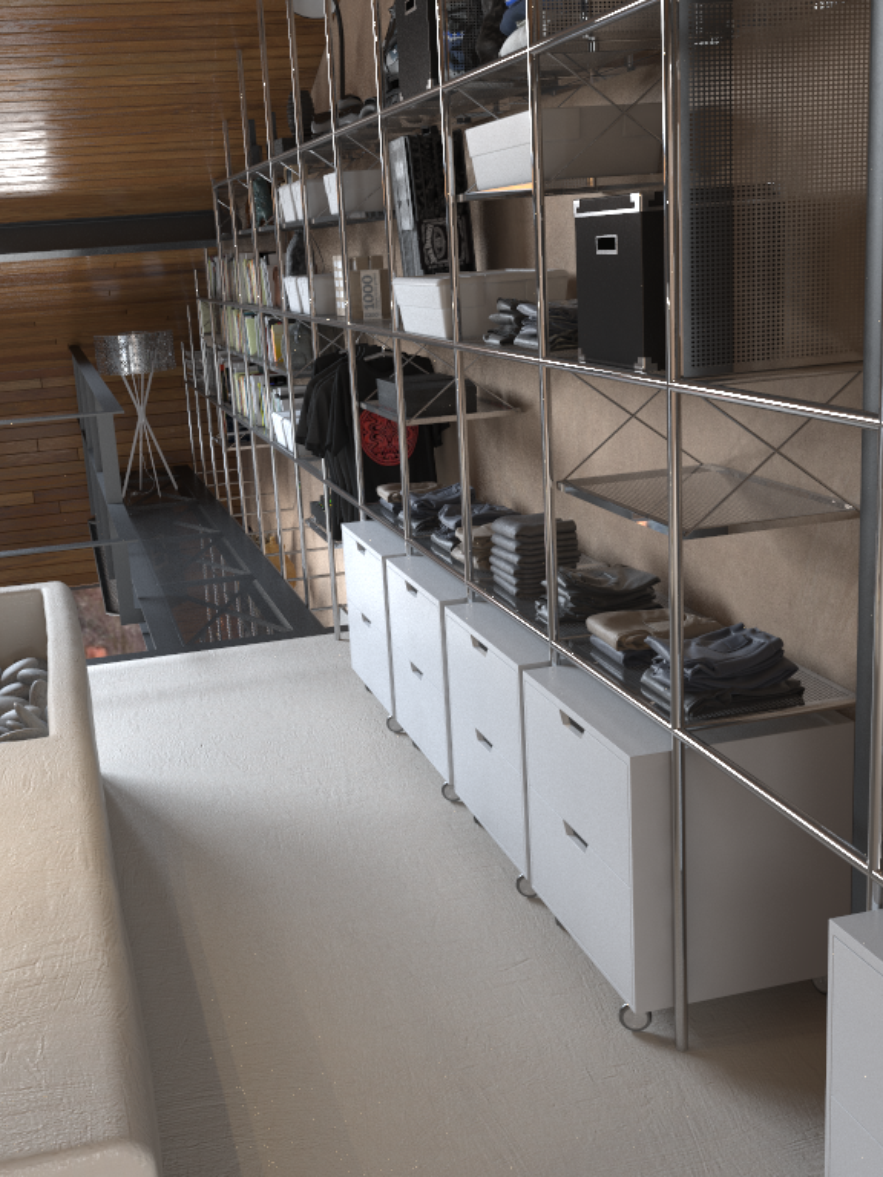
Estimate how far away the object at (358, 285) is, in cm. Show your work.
Opposite edges: (357, 257), (357, 322)
Real span ≈ 22.6 cm
Span in pixels = 322 - 257 = 65 px
Focal length ≈ 1360 px
Depth = focal length × real span / span in pixels = 1360 × 22.6 / 65 = 472.9 cm
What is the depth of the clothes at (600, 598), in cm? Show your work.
Opposite edges: (558, 599), (655, 598)
Real span ≈ 21.4 cm
Span in pixels = √((655 - 558)² + (599 - 598)²) = 97 px
Depth = focal length × real span / span in pixels = 1360 × 21.4 / 97 = 300.0 cm
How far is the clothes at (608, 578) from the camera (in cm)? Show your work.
Opposite edges: (557, 575), (659, 580)
Real span ≈ 22.3 cm
Span in pixels = √((659 - 557)² + (580 - 575)²) = 102 px
Depth = focal length × real span / span in pixels = 1360 × 22.3 / 102 = 297.3 cm
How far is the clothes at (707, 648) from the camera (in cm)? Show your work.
Opposite edges: (661, 657), (782, 640)
Real span ≈ 21.8 cm
Span in pixels = √((782 - 661)² + (657 - 640)²) = 122 px
Depth = focal length × real span / span in pixels = 1360 × 21.8 / 122 = 243.0 cm
